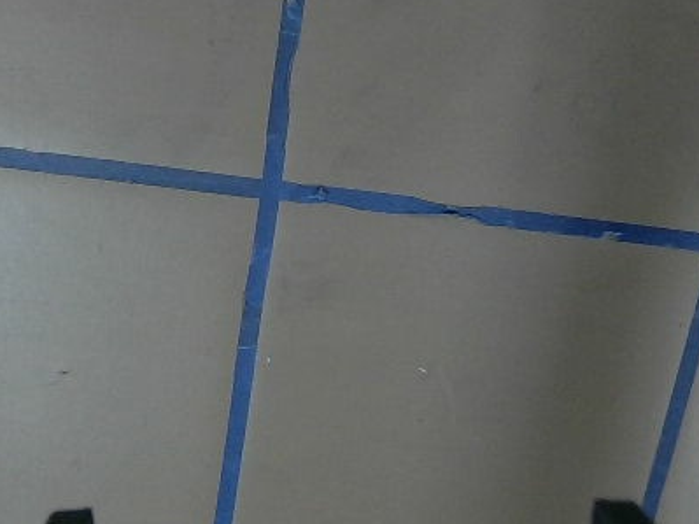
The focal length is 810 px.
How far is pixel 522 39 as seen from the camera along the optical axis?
398 millimetres

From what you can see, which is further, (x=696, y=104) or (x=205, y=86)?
(x=696, y=104)

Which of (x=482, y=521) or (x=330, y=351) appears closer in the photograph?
(x=330, y=351)

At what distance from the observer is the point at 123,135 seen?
38.6 centimetres

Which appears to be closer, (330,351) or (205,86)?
(205,86)

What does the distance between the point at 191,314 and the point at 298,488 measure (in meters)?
0.115

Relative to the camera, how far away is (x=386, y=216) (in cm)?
41.4

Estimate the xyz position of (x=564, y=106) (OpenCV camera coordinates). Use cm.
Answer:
(10.7, -7.8, 41.0)

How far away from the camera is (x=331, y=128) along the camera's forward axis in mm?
398

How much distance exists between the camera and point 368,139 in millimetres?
402

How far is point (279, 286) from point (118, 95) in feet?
0.410

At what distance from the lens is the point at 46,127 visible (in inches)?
14.96

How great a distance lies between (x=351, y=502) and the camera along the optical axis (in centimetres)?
45.5

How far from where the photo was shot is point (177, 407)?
42.8cm

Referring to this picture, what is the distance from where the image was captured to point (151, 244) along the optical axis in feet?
1.319

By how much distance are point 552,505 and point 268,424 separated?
0.167m

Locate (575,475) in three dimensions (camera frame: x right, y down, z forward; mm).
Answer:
(125, 118, 468)

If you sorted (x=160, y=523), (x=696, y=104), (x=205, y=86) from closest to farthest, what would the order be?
(x=205, y=86), (x=696, y=104), (x=160, y=523)

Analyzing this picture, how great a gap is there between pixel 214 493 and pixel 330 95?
223mm

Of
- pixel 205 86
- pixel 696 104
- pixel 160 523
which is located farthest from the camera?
pixel 160 523

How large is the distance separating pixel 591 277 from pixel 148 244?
0.757 ft

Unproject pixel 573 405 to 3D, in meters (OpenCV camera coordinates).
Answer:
(0.121, 0.078, 0.455)

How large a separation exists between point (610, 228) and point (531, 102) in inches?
3.13
